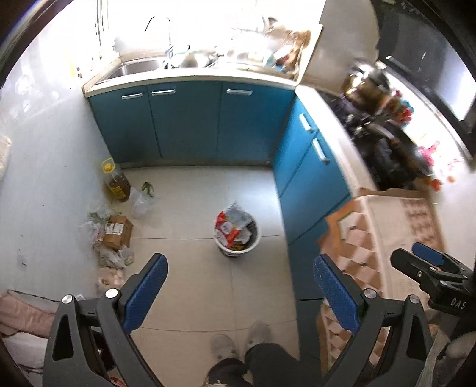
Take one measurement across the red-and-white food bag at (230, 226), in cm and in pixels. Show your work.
Actual size ≈ 20.2 cm
Edge pixels: (218, 239), (246, 212)
Size in the image = √((246 − 218)² + (239 − 212)²) = 39 px
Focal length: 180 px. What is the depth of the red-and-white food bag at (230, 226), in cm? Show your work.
Depth = focal length × actual size / size in the image = 180 × 20.2 / 39 = 93.2 cm
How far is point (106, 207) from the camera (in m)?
0.978
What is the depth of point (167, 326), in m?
0.783
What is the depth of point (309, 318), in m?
0.721
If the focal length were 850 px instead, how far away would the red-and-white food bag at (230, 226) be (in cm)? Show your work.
Depth = focal length × actual size / size in the image = 850 × 20.2 / 39 = 440.3 cm
